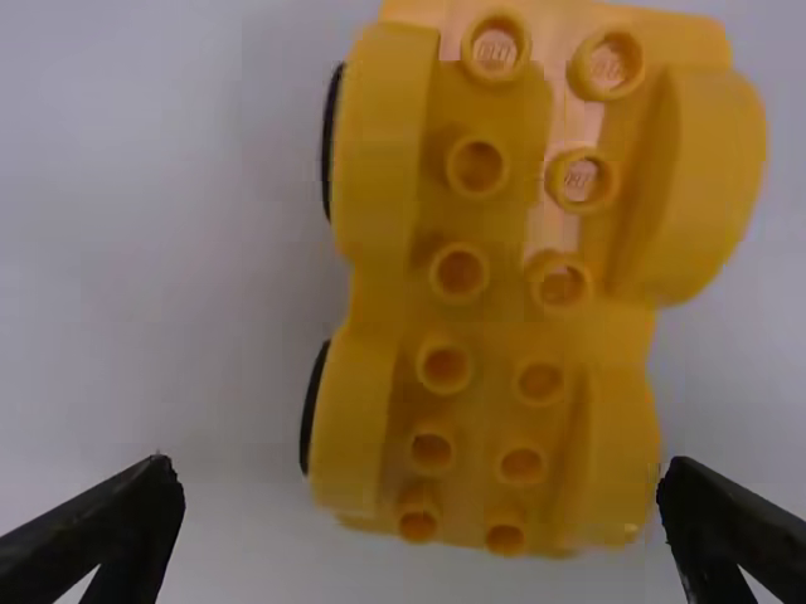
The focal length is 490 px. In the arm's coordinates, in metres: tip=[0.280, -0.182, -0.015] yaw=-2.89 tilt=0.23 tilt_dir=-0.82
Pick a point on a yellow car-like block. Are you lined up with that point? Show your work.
Yellow car-like block: pixel (544, 166)
Spot straight below the gripper: (416, 485)
Error right in the image ≈ 0.020 m
Error up in the image ≈ 0.059 m
Image right, in the arm's axes = (cos(yaw), sin(yaw)) = (cos(-2.89), sin(-2.89)) = (-0.969, -0.249)
Image up, in the arm's axes = (-sin(yaw), cos(yaw)) = (0.249, -0.969)
Move = error right × image right + error up × image up = 0.020 × (-0.969, -0.249) + 0.059 × (0.249, -0.969) = (-0.005, -0.062) m
Goal = tip + move = (0.280, -0.182) + (-0.005, -0.062) = (0.275, -0.244) m
Length of the move = √((-0.005)² + (-0.062)²) = 0.062 m
Lined up (within 0.02 m)? 0.062 ≥ 0.02, so no
